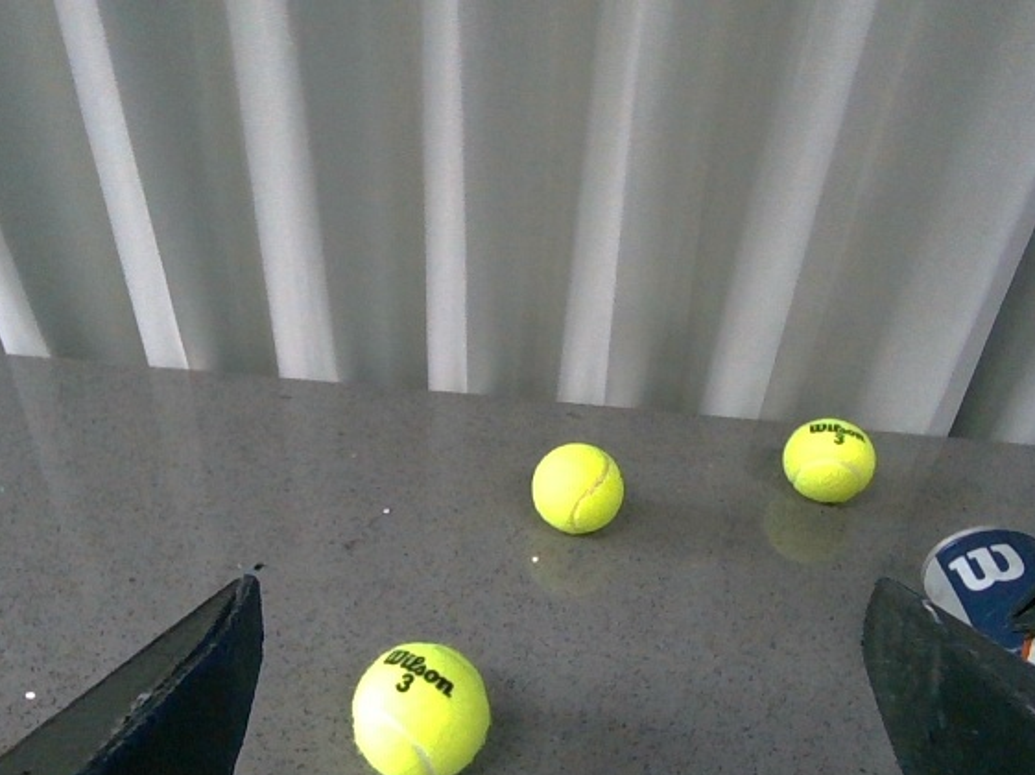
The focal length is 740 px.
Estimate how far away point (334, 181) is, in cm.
65.5
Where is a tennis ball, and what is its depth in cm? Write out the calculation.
Position in the image: (419, 705)
Opposite edges: (353, 714), (489, 714)
Span in the image = 489 - 353 = 136 px
Physical span ≈ 6.7 cm
Depth = focal length × physical span / span in the image = 740 × 6.7 / 136 = 36.5 cm
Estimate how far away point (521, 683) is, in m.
0.432
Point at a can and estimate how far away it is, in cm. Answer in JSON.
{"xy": [980, 571], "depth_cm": 35.2}
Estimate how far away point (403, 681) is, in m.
0.354
